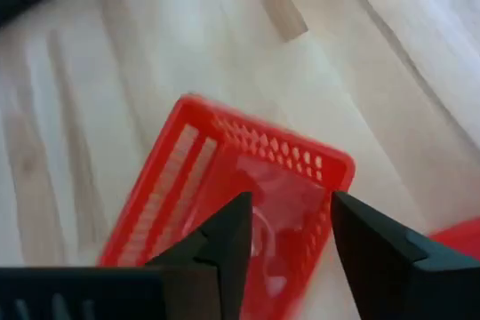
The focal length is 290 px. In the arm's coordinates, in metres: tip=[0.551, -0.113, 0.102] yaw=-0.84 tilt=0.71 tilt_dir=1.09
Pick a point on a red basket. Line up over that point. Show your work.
Red basket: pixel (222, 155)
Going straight down, the gripper lands at: (326, 227)
Gap right in the image ≈ -0.079 m
Gap up in the image ≈ 0.057 m
Image right, in the arm's axes = (cos(yaw), sin(yaw)) = (cos(-0.84), sin(-0.84)) = (0.667, -0.745)
Image up, in the arm's axes = (-sin(yaw), cos(yaw)) = (0.745, 0.667)
Move = gap right × image right + gap up × image up = -0.079 × (0.667, -0.745) + 0.057 × (0.745, 0.667) = (-0.010, 0.097) m
Goal = tip + move = (0.551, -0.113) + (-0.010, 0.097) = (0.541, -0.016) m
Distance to move = √((-0.010)² + 0.097²) = 0.098 m
Lined up before the move (within 0.02 m)? 0.098 ≥ 0.02, so no
